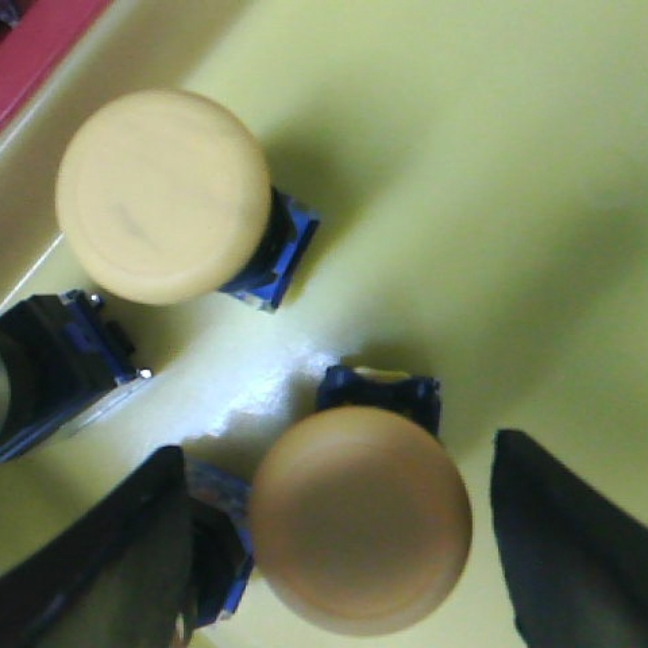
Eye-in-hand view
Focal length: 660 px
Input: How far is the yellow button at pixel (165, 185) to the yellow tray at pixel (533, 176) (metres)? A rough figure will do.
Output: around 0.11 metres
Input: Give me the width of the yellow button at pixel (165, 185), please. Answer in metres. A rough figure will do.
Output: around 0.04 metres
